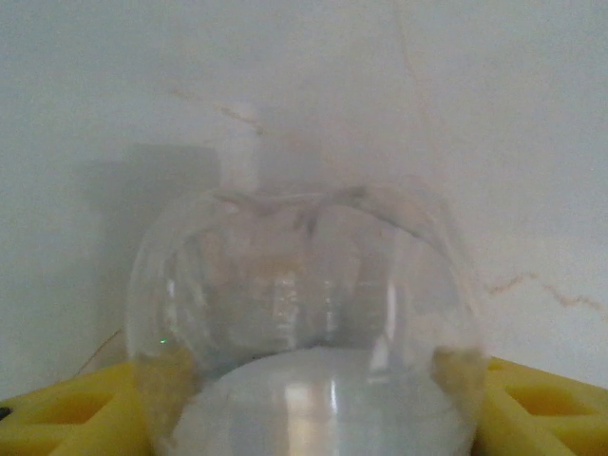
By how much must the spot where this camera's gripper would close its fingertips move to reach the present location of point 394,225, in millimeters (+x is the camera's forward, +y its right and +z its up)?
(22, 26, 35)

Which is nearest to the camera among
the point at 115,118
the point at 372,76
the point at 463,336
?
the point at 115,118

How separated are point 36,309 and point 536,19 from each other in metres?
0.173

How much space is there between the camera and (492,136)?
125 millimetres

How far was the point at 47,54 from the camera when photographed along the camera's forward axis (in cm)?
7.9

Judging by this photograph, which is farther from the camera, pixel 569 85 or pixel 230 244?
pixel 569 85

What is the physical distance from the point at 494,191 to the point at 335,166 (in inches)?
2.41

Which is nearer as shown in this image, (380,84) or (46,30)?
(46,30)

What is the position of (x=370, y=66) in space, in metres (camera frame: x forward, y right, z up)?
(0.107, 0.019, 0.046)

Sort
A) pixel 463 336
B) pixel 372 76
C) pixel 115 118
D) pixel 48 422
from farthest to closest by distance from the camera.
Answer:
1. pixel 463 336
2. pixel 372 76
3. pixel 115 118
4. pixel 48 422

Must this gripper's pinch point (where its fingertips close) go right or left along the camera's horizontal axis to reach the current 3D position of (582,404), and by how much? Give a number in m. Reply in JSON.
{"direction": "right", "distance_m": 0.046}

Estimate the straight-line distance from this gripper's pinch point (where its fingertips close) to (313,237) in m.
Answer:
0.033

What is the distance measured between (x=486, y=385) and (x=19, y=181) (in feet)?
0.340

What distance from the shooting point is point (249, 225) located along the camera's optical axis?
0.098 metres

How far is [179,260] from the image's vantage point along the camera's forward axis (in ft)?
0.302

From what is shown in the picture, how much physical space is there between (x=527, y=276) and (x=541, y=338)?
0.088 feet

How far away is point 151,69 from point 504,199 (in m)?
0.118

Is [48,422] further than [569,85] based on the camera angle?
No

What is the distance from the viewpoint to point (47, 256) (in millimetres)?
82

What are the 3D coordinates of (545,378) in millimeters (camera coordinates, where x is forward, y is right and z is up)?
(72, 47, -29)

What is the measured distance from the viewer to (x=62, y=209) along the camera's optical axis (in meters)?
0.083

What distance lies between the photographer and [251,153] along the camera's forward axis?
0.317 feet

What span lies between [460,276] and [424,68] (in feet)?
0.224

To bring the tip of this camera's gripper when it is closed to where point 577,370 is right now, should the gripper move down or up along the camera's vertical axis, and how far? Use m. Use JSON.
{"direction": "down", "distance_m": 0.024}

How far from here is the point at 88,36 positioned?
8.1cm

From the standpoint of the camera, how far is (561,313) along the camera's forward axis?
0.147 meters

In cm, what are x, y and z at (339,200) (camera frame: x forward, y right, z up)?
(10.7, 1.0, 0.8)
